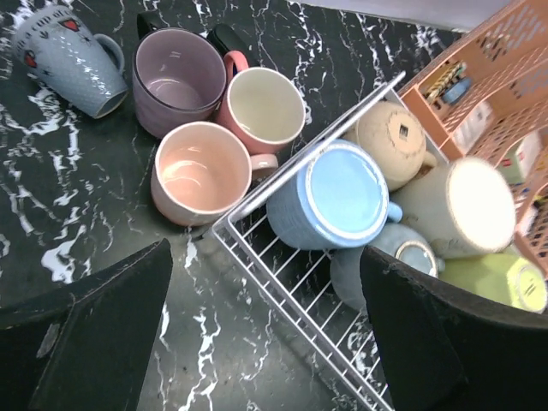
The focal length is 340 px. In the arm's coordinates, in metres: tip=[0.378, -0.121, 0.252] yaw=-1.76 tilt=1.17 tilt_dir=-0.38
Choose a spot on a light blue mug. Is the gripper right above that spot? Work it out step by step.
Light blue mug: at (334, 205)
Spot straight below the gripper: (179, 277)
Offset right in the image ≈ 0.109 m
Offset up in the image ≈ 0.058 m
Image right, in the arm's axes = (cos(yaw), sin(yaw)) = (cos(-1.76), sin(-1.76)) = (-0.188, -0.982)
Image up, in the arm's axes = (-sin(yaw), cos(yaw)) = (0.982, -0.188)
Move = offset right · image right + offset up · image up = 0.109 · (-0.188, -0.982) + 0.058 · (0.982, -0.188) = (0.036, -0.118) m
New position = tip + move = (0.378, -0.121) + (0.036, -0.118) = (0.414, -0.239) m
Length of the move = √(0.036² + (-0.118)²) = 0.123 m
Lined up (within 0.02 m)? 0.123 ≥ 0.02, so no
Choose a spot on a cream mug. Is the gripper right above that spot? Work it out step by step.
Cream mug: at (387, 132)
Spot straight below the gripper: (179, 277)
Offset right in the image ≈ 0.172 m
Offset up in the image ≈ 0.139 m
Image right, in the arm's axes = (cos(yaw), sin(yaw)) = (cos(-1.76), sin(-1.76)) = (-0.188, -0.982)
Image up, in the arm's axes = (-sin(yaw), cos(yaw)) = (0.982, -0.188)
Move = offset right · image right + offset up · image up = 0.172 · (-0.188, -0.982) + 0.139 · (0.982, -0.188) = (0.104, -0.195) m
New position = tip + move = (0.378, -0.121) + (0.104, -0.195) = (0.482, -0.316) m
Length of the move = √(0.104² + (-0.195)²) = 0.221 m
Lined up (within 0.02 m)? 0.221 ≥ 0.02, so no
